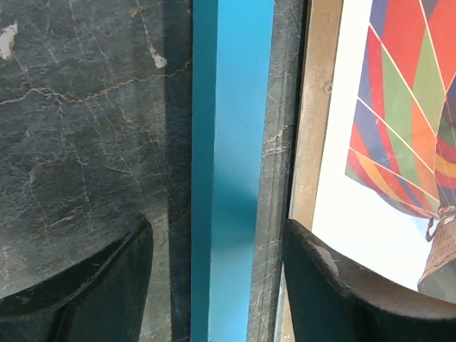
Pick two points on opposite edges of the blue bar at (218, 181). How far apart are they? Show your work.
True size ~ 2.5 cm
Edge pixels: (191, 181), (258, 181)
Apparent size = 258 - 191 = 67 px
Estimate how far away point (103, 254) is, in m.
0.107
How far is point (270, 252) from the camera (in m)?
0.188
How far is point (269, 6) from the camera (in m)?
0.123
